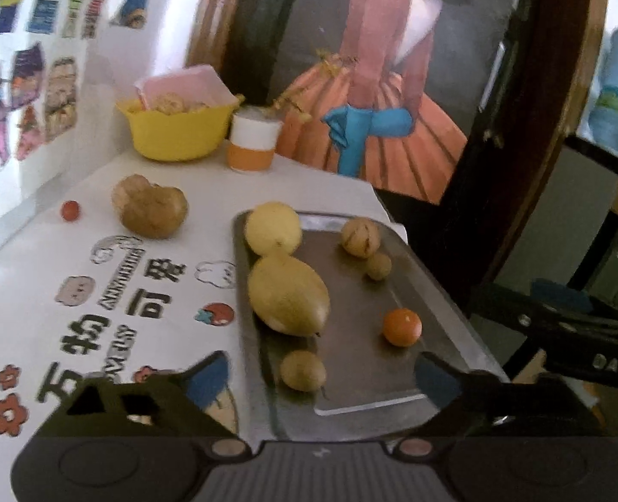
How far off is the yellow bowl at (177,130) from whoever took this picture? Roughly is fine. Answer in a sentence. In this image, the depth of the yellow bowl at (177,130) is roughly 43 centimeters.
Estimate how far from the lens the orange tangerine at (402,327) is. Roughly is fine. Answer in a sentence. Looking through the camera, the orange tangerine at (402,327) is about 24 centimeters away.
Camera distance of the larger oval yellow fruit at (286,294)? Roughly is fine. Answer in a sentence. In this image, the depth of the larger oval yellow fruit at (286,294) is roughly 22 centimeters.
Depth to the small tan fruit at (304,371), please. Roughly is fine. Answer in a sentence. The range from the camera to the small tan fruit at (304,371) is 19 centimeters.
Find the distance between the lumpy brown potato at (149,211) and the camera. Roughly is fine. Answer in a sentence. The lumpy brown potato at (149,211) is at a depth of 27 centimeters.
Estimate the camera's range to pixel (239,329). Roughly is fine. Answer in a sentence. From the viewpoint of this photo, pixel (239,329) is 23 centimeters away.
